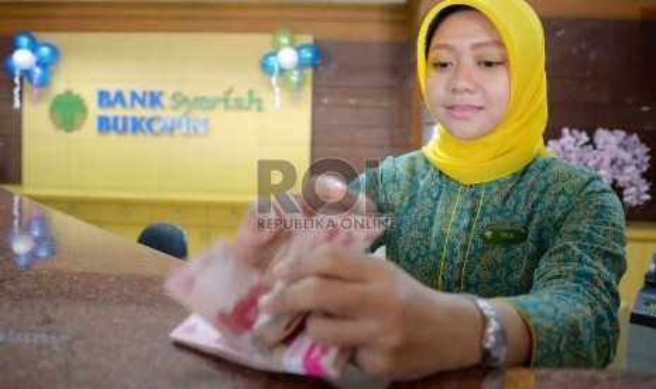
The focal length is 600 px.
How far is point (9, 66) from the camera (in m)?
6.66
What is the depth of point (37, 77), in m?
6.62
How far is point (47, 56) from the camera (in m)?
6.55
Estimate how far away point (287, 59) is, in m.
6.23
